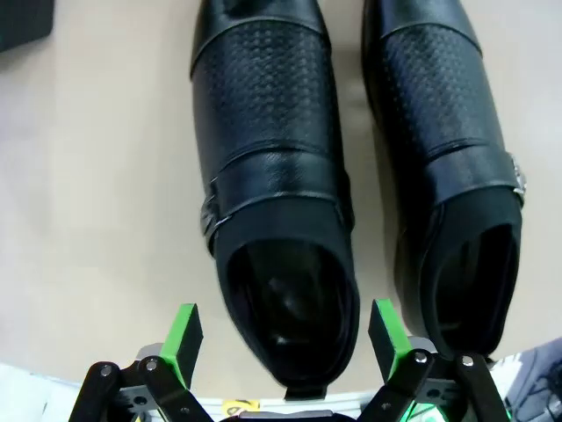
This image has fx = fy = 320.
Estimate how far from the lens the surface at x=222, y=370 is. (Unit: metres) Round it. 0.28 metres.
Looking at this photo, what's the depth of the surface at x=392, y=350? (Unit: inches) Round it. 4 inches.
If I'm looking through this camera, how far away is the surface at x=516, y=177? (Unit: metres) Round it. 0.13 metres.
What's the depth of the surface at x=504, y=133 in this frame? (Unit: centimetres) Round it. 20 centimetres.
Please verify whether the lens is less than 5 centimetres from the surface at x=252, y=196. No.
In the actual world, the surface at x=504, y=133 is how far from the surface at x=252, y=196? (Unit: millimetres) 207 millimetres.
